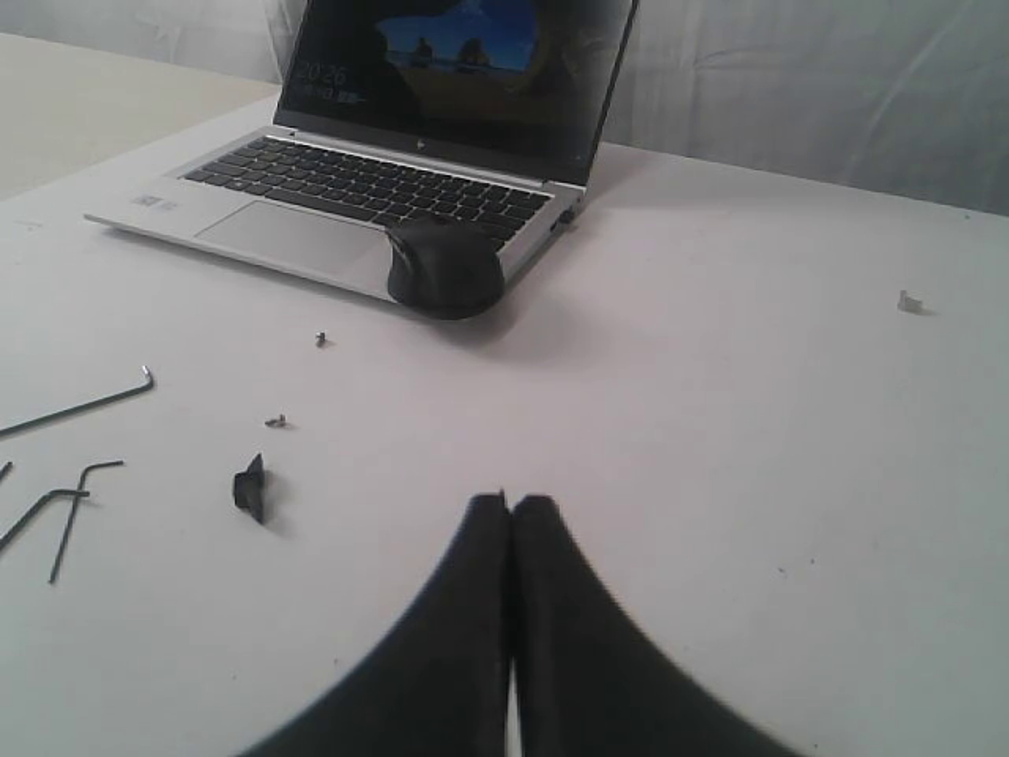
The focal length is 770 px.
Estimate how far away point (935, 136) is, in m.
0.71
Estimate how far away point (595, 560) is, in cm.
32.0
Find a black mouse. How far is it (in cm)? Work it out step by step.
Location: (445, 270)
Endpoints: (390, 269), (502, 269)
Apparent span = 502 - 390 = 112 px
Actual span ~ 6.7 cm
Depth = focal length * actual span / apparent span = 770 * 6.7 / 112 = 46.1 cm
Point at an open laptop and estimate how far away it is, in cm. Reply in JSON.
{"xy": [410, 142], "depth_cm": 64.8}
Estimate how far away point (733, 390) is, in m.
0.42
